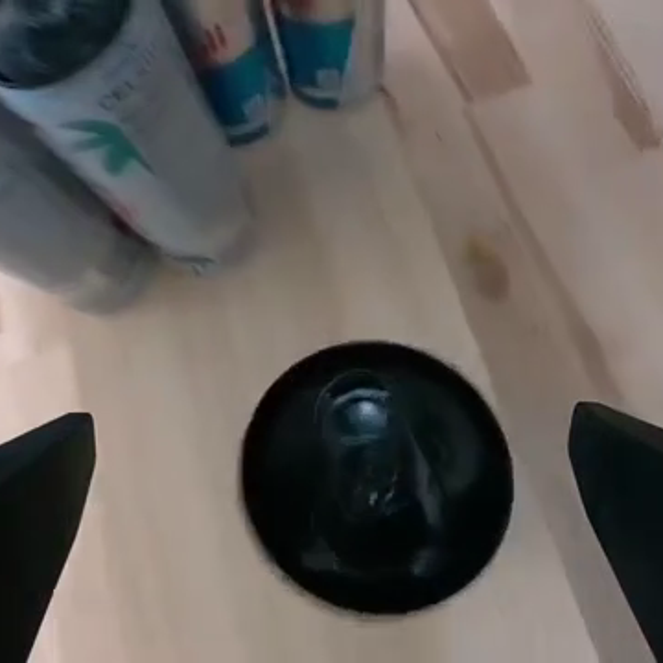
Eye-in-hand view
Panning which way, left or right, would bring the silver blue-tabbed can near 229,80 through the centre of the view before it exits? Answer: left
What sign is the silver blue-tabbed can near 229,80's horizontal offset from centre if leftward counts as positive, negative or positive? Answer: positive
Is the claim 'the white can near 122,118 is nearer the camera than the silver blue-tabbed can near 229,80' true? Answer: yes
On which side of the white can near 122,118, right or left as the camera sees it, should a brace go so it doesn't tip when the gripper pulls it sideways? Answer: right
Suppose a lens blur is added that grows stronger with distance from the camera. Which of the white can near 122,118 or the silver blue-tabbed can near 229,80 would be more blurred? Answer: the silver blue-tabbed can
